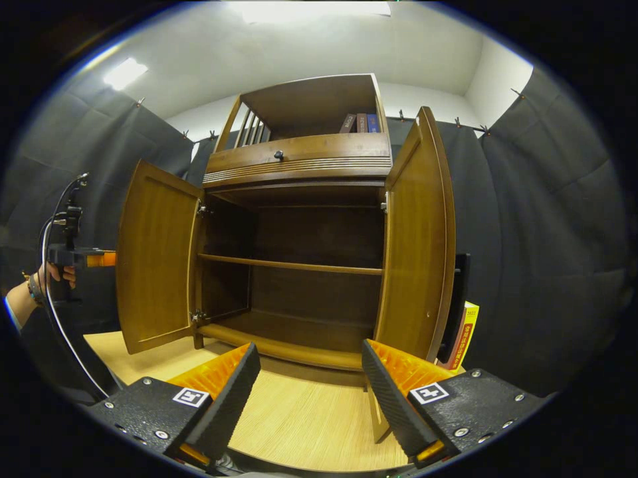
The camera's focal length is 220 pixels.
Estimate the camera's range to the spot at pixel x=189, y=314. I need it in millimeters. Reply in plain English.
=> The camera sees the spot at pixel x=189, y=314 at a depth of 513 millimeters.
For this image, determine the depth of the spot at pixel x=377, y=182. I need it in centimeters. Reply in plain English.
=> Measured from the camera, the spot at pixel x=377, y=182 is 46.4 centimeters away.
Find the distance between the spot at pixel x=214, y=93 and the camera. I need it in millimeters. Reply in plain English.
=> Seen from the camera, the spot at pixel x=214, y=93 lies at a depth of 1488 millimeters.
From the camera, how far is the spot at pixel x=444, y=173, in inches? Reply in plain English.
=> The range from the camera to the spot at pixel x=444, y=173 is 6.5 inches.
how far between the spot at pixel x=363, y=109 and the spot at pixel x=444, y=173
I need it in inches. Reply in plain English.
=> Between the spot at pixel x=363, y=109 and the spot at pixel x=444, y=173, the distance is 33.0 inches.
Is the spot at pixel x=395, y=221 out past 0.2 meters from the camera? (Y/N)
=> Y
